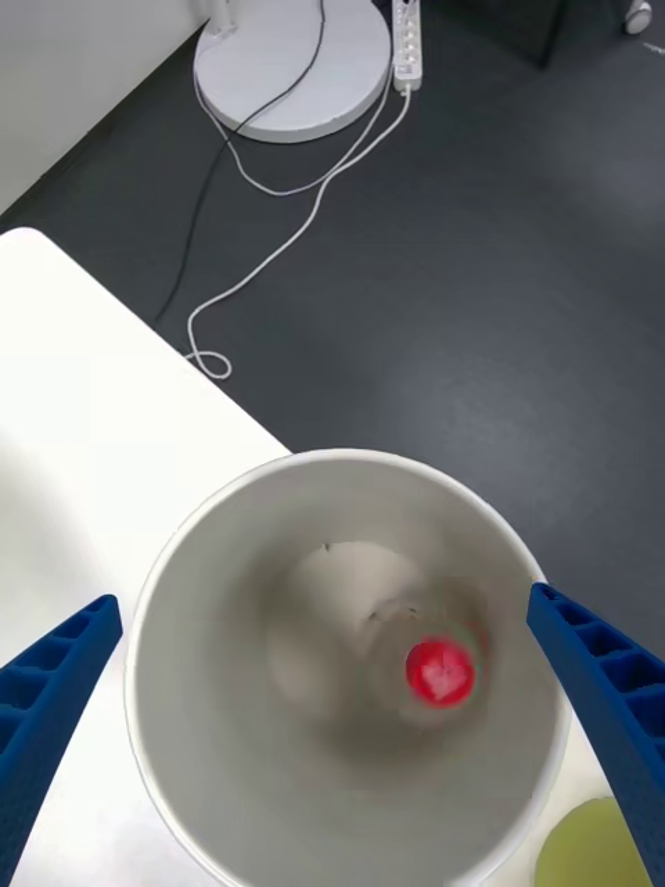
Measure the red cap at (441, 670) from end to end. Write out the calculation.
True size ~ 3.4 cm
Endpoints: (441, 638), (441, 707)
Apparent size = 707 - 638 = 69 px
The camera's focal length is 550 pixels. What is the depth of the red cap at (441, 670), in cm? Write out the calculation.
Distance = focal length * true size / apparent size = 550 * 3.4 / 69 = 27.1 cm
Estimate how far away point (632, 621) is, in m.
1.114
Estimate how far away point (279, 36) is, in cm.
158.3
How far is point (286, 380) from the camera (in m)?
1.344
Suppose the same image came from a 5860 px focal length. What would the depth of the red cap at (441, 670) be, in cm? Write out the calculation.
Distance = focal length * true size / apparent size = 5860 * 3.4 / 69 = 288.8 cm
